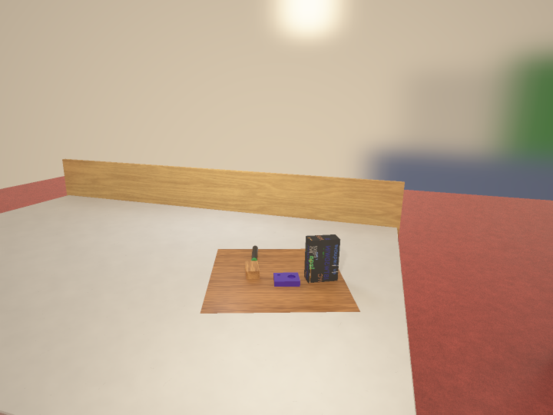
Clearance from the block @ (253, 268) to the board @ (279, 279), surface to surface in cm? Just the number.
4
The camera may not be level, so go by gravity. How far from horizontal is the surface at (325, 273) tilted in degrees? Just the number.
90
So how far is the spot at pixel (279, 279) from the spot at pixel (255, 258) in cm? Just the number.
15
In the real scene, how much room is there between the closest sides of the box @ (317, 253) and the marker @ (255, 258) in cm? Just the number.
16
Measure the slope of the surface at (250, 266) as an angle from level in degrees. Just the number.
0
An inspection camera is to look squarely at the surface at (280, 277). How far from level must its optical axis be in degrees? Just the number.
89
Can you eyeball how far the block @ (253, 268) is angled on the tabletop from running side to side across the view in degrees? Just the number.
82
